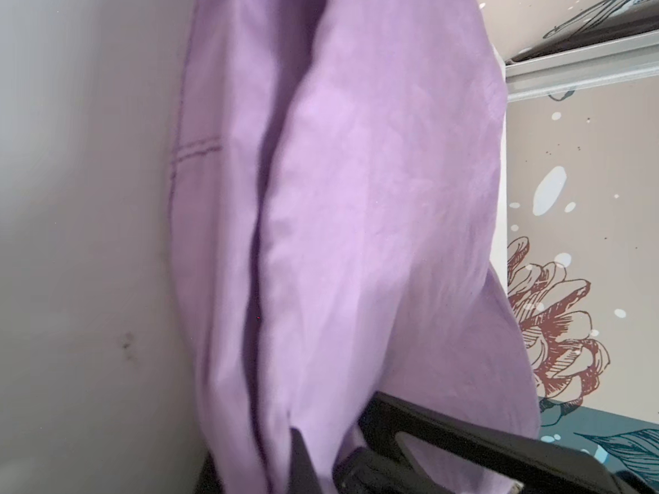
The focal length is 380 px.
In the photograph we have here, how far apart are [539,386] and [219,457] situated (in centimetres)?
65.4

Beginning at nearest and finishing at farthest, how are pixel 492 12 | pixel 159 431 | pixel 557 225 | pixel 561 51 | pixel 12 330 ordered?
pixel 12 330 → pixel 159 431 → pixel 492 12 → pixel 561 51 → pixel 557 225

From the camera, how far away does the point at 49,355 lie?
0.189 ft

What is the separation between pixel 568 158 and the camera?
57.1 cm

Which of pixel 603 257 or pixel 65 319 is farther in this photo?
pixel 603 257

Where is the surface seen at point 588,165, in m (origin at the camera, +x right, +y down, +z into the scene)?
(0.329, -0.102, 0.561)

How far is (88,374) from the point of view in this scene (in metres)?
0.064

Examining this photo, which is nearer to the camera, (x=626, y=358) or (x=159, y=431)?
(x=159, y=431)

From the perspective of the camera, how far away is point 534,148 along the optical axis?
0.588m

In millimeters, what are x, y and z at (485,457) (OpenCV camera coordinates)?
(54, 71, 153)

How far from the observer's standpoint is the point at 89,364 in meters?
0.064

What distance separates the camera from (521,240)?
2.002 feet

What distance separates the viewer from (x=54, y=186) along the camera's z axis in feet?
0.184

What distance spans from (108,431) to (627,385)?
2.208 ft

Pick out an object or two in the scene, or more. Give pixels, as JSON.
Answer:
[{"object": "lilac pants", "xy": [338, 192]}]

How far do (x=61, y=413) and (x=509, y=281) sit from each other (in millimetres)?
643

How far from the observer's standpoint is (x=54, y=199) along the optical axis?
5.6 cm

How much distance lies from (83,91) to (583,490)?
175 mm
